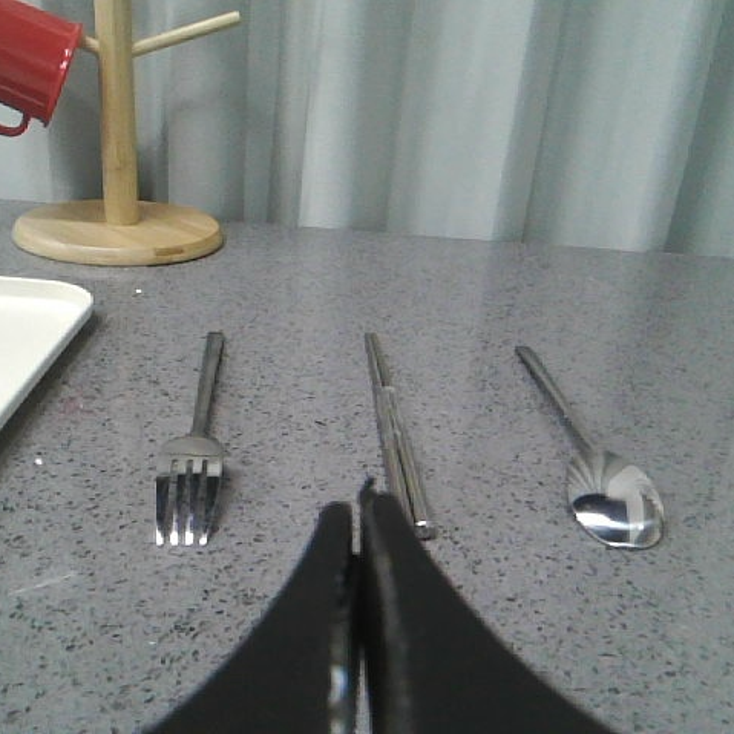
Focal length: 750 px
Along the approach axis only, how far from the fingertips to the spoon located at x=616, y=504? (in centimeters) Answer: 15.6 cm
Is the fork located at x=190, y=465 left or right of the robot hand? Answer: left
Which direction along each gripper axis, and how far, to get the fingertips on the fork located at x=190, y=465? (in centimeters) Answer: 6.3 cm left; 6.9 cm down; 15.1 cm forward
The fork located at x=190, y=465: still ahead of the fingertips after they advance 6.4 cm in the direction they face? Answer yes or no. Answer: yes
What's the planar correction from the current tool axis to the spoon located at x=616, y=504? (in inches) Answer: 3.9 in right; 3.5 in down
